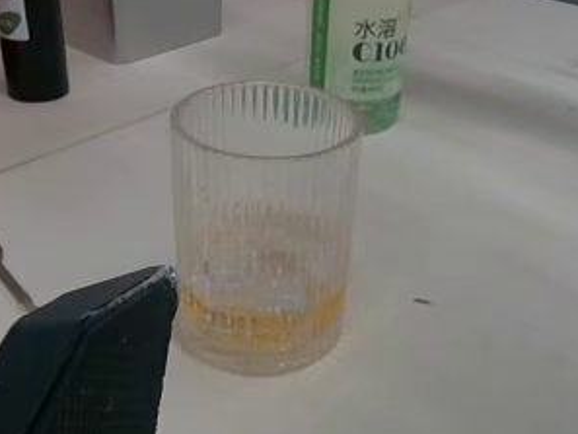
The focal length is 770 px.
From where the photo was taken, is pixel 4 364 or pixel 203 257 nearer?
pixel 4 364

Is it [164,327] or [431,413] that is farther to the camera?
[431,413]

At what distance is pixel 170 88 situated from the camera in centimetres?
52.9

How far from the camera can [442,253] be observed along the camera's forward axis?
14.69 inches

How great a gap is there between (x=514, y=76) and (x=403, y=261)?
0.896 feet

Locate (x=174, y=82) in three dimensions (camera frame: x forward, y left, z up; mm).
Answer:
(535, 79, 92)

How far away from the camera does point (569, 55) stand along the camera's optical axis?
2.029 feet

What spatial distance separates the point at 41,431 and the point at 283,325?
0.224 meters

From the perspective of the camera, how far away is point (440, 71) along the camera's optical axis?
577mm

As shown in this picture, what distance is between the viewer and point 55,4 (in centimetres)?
47.0

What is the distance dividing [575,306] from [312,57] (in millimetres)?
233

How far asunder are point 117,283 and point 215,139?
0.675ft

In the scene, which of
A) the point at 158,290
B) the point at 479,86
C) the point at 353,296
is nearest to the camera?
the point at 158,290

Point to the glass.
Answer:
(265, 228)

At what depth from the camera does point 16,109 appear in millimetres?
488

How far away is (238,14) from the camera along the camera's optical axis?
0.660 m

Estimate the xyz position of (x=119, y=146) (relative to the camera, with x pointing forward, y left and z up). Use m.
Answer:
(0.455, 0.098, 0.041)

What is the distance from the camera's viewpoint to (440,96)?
537mm
